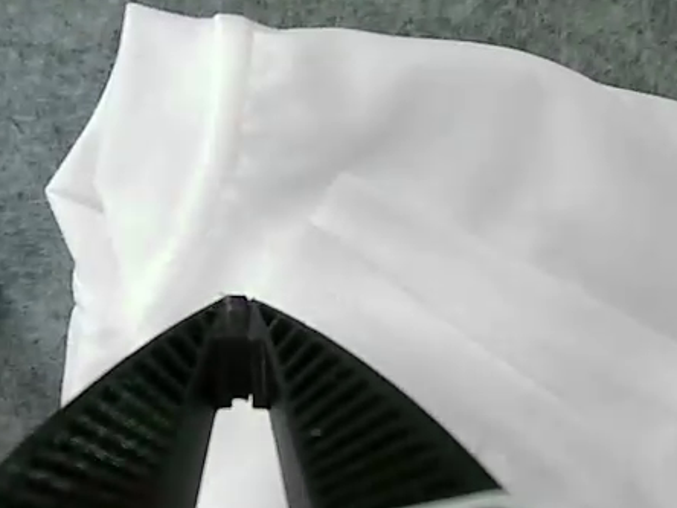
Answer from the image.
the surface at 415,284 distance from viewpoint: 17 centimeters.
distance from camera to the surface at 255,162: 15 centimeters.
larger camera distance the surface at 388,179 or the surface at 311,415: The surface at 388,179.
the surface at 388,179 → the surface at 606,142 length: 5 centimeters.
